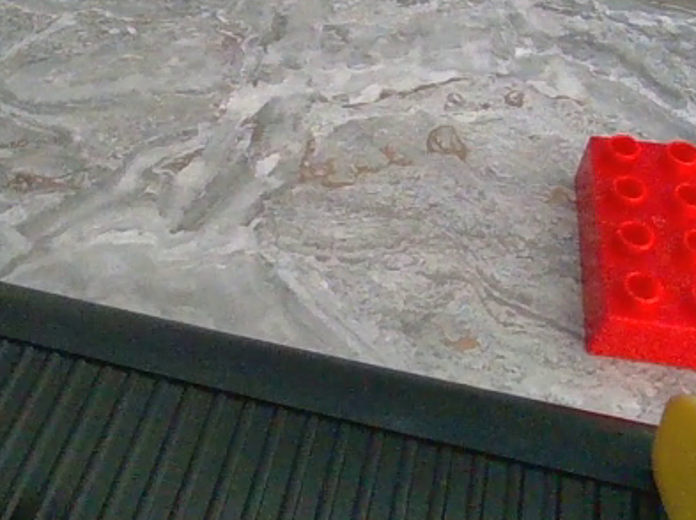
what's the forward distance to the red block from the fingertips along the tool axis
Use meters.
~0.089 m

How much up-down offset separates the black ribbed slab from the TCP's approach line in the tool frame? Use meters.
down by 0.014 m

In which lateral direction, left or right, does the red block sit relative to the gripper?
right

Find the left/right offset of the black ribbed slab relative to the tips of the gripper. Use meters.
left by 0.008 m

